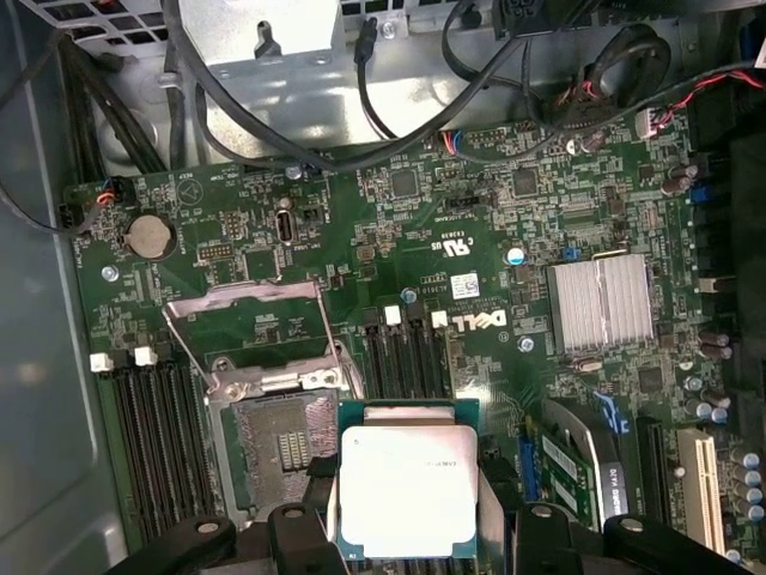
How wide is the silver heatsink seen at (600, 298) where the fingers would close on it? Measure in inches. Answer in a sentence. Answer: For the silver heatsink seen at (600, 298), the width is 1.8 inches.
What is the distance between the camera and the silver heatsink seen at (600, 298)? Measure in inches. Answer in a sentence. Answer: The distance between the lens and the silver heatsink seen at (600, 298) is 8.9 inches.
